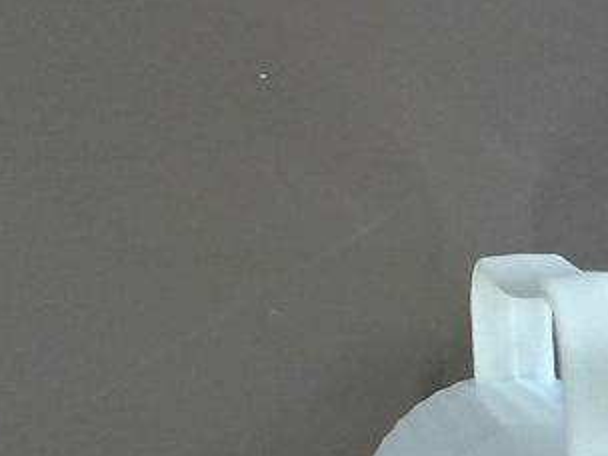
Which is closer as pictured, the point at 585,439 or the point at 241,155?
the point at 585,439

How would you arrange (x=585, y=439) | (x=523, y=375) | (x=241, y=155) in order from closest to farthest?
(x=585, y=439), (x=523, y=375), (x=241, y=155)

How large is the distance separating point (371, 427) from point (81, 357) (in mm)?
77

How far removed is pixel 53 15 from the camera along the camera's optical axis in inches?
9.01

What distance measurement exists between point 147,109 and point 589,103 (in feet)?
0.370

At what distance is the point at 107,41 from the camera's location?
23.0 centimetres

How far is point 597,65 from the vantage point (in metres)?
0.236

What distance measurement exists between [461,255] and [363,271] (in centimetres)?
2.6

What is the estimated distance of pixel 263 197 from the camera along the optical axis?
23.7 cm

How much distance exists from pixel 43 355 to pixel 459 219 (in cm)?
11.2

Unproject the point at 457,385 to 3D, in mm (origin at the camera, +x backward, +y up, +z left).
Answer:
(-228, -38, -37)

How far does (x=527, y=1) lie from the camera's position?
233 mm

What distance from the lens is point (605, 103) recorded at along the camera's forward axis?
0.237 meters

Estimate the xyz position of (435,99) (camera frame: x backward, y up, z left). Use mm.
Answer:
(-235, 33, -33)

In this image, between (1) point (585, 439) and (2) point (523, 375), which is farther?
(2) point (523, 375)

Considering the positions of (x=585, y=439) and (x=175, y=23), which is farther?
(x=175, y=23)

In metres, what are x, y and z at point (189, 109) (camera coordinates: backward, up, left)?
(-0.233, 0.030, 0.029)

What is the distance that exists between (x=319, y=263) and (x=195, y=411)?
5.0cm

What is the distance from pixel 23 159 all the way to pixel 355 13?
9.1 centimetres

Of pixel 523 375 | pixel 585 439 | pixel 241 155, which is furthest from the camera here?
pixel 241 155

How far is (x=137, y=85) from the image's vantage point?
0.232m

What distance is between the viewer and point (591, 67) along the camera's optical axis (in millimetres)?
236

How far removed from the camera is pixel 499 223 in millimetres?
240
